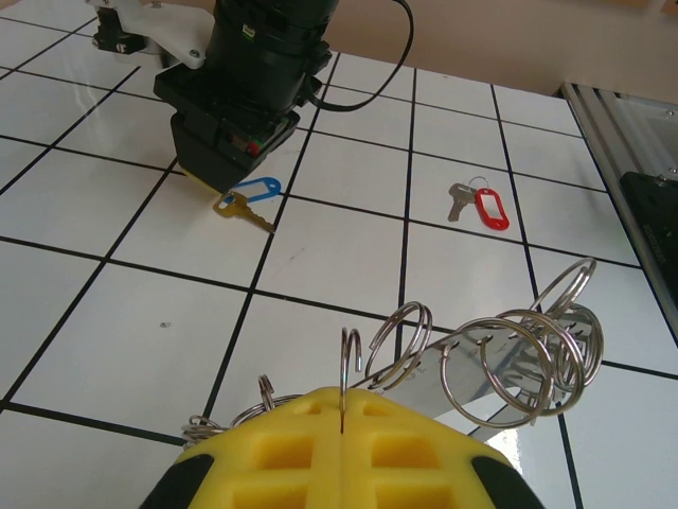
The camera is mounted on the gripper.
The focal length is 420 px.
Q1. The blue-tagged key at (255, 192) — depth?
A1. ~0.341 m.

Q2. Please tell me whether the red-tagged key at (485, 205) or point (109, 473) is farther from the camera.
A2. The red-tagged key at (485, 205).

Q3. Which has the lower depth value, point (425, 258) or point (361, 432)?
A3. Point (361, 432).

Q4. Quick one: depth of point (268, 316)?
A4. ~0.266 m.

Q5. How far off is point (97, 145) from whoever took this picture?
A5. ~0.354 m.

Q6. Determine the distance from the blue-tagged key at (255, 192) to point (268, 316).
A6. ~0.119 m.

